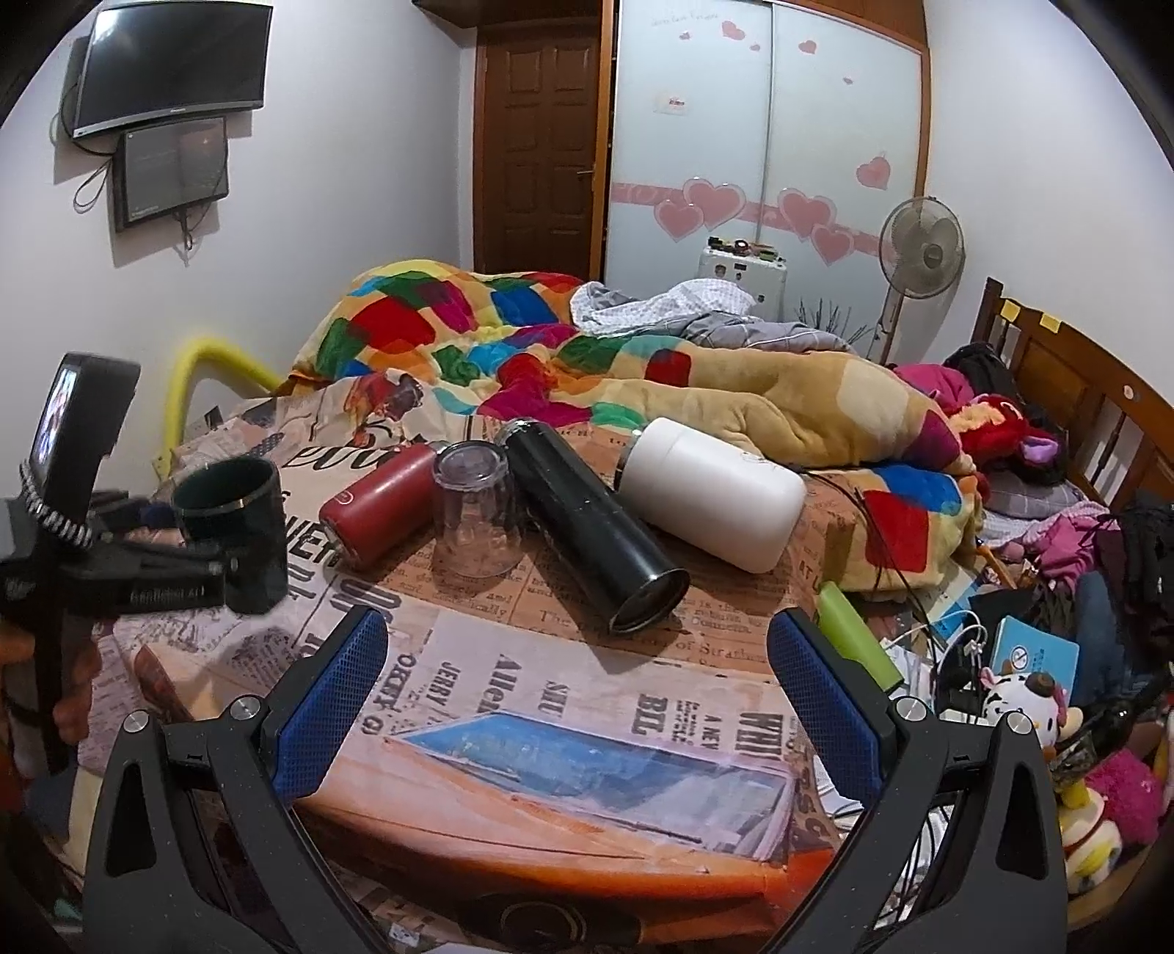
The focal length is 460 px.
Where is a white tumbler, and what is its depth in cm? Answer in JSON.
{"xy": [727, 501], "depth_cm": 30.1}
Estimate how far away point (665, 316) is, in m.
0.948
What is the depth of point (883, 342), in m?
1.576
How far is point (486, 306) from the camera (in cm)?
96.8
